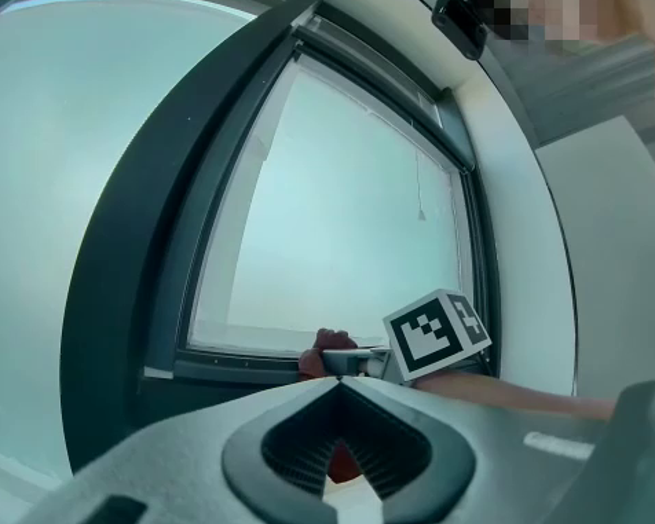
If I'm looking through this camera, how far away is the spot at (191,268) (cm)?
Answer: Around 22.5 centimetres.
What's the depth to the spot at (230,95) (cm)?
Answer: Estimated at 26.2 centimetres.
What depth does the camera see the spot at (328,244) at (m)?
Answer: Approximately 0.415 metres.
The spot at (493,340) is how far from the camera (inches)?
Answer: Approximately 21.7 inches.
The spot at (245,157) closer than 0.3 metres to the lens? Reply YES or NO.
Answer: NO
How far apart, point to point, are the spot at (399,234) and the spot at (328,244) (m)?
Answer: Best guess: 0.230 metres.
